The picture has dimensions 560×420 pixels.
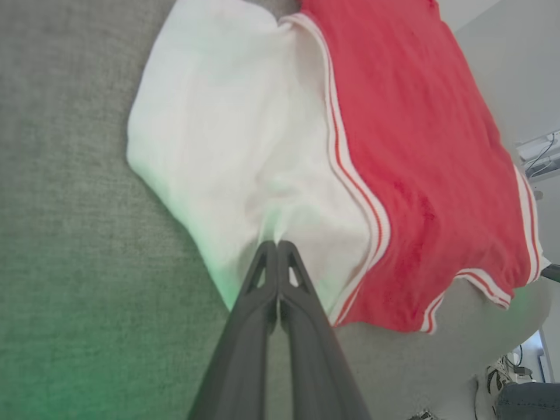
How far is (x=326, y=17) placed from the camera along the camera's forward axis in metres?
0.17

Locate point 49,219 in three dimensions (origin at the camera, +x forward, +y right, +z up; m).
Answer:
(0.090, -0.074, -0.003)

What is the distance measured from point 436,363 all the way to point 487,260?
0.10 metres

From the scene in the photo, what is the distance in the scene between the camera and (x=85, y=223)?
0.10m

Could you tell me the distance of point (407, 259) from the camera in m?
0.17

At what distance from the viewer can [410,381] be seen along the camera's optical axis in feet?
0.60

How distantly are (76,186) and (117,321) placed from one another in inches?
1.88

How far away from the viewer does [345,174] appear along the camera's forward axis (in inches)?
5.86

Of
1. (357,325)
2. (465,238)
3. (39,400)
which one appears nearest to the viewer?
(39,400)

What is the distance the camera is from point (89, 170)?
0.322 feet

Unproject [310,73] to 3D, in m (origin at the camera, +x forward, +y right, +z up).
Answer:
(0.156, 0.017, 0.076)

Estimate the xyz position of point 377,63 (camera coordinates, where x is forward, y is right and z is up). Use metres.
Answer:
(0.193, 0.067, 0.101)

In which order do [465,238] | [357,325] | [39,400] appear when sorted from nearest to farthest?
[39,400] → [357,325] → [465,238]

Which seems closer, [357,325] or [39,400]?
[39,400]

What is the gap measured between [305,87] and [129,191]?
4.11 inches

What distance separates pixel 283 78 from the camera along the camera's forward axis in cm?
14.7

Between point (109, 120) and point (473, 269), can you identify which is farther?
point (473, 269)

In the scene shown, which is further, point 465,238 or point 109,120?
point 465,238

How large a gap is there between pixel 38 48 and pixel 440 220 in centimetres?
22.3

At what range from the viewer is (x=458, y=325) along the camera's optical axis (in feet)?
0.75

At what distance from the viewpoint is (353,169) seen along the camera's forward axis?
0.16m
